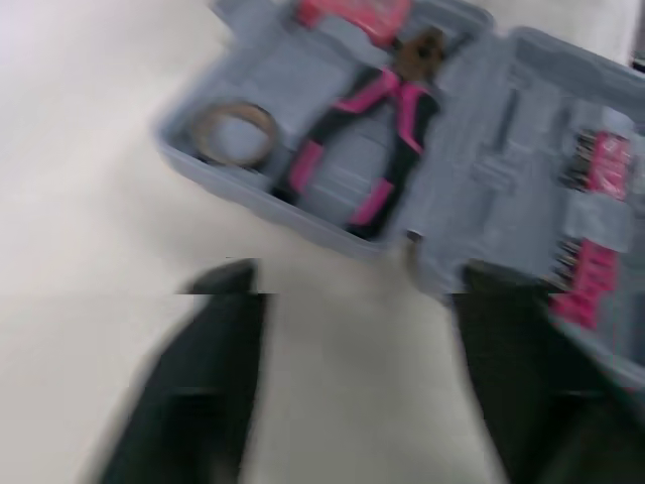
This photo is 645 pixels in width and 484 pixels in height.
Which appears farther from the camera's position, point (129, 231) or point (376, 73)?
point (376, 73)

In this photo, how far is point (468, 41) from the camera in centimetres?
24.8

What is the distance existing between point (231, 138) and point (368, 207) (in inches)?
2.88

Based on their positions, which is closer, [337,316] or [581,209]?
[337,316]

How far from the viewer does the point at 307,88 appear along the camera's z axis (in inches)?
8.41

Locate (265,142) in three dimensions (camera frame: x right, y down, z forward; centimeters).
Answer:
(-2.8, -4.8, 18.9)

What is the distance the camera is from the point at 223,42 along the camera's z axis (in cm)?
23.2

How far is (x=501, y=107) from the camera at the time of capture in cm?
21.8

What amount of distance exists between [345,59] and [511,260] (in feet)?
0.472

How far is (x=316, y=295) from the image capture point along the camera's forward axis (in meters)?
0.163

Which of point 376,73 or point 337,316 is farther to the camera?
point 376,73

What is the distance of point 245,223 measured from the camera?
0.572 feet

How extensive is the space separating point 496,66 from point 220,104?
6.26 inches

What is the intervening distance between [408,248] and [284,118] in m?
0.090

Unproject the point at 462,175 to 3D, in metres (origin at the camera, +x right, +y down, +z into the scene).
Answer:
(0.066, -0.032, 0.188)

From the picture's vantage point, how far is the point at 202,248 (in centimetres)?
16.6

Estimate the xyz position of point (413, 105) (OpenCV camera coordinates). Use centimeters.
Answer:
(4.7, -7.1, 20.4)

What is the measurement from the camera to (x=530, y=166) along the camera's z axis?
20.9 cm

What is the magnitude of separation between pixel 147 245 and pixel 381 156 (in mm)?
117

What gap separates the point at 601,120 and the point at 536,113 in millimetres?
38

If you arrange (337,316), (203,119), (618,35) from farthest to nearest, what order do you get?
(618,35) → (203,119) → (337,316)

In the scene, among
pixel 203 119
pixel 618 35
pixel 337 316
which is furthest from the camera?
pixel 618 35

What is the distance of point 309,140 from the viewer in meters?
0.193
